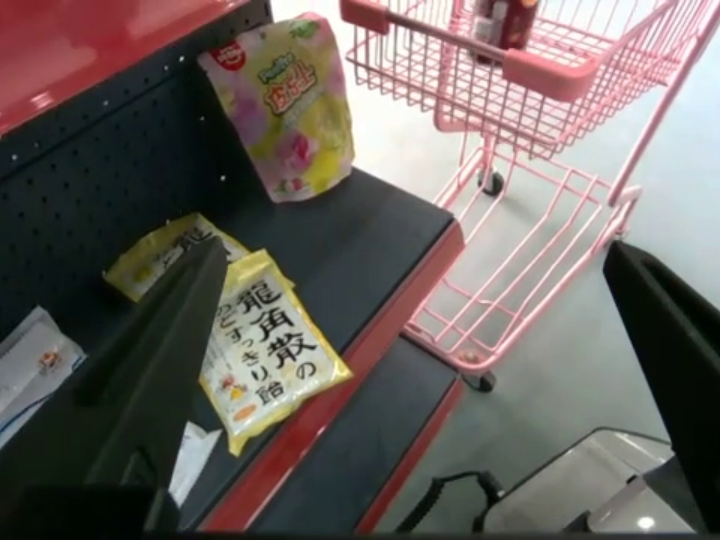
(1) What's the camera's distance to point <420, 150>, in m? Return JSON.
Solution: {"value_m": 1.406}
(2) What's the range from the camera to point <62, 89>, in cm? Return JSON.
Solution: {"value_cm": 16.0}
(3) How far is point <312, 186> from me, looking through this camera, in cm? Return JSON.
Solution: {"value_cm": 65.1}
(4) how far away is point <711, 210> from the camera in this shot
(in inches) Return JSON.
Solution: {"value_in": 48.5}
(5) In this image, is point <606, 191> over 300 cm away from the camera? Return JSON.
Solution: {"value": false}
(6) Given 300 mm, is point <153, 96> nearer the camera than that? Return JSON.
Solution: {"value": false}
